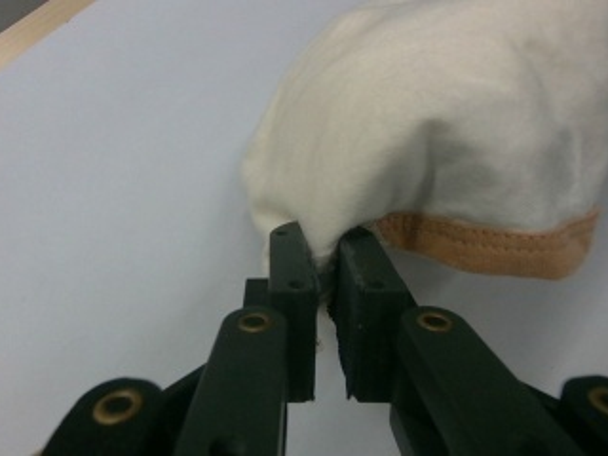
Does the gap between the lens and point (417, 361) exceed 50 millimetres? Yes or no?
yes
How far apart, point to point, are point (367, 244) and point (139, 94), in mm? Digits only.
209
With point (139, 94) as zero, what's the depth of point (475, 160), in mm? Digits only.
-161
